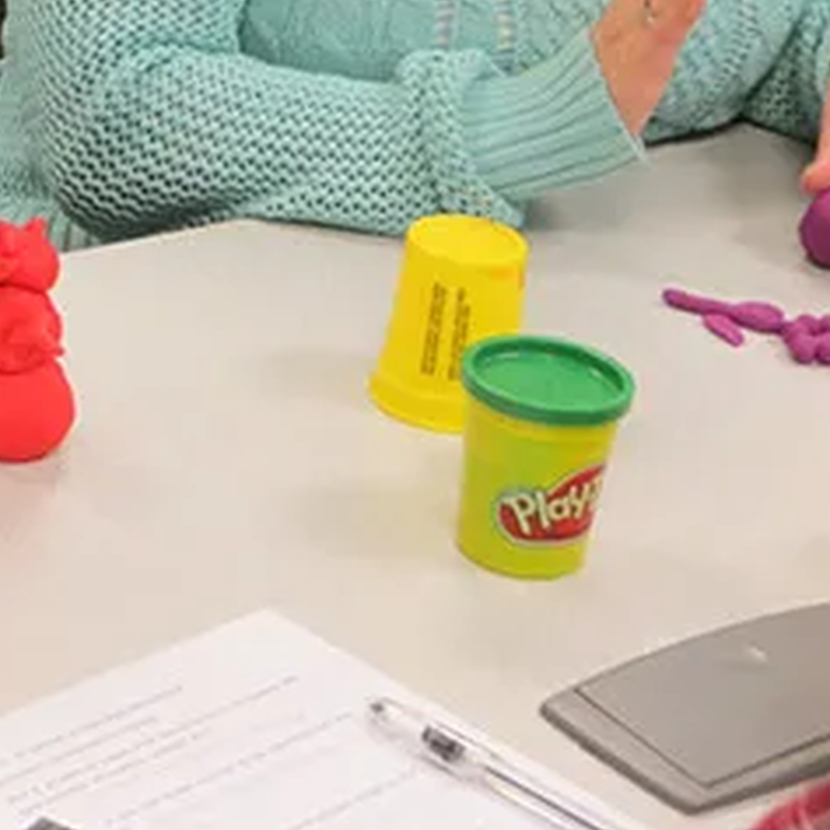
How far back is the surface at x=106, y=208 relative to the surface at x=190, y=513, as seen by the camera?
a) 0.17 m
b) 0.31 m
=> b
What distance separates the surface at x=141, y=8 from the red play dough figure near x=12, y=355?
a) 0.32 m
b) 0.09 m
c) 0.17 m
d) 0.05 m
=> a
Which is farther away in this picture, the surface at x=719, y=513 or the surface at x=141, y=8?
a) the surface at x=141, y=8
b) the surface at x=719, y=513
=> a
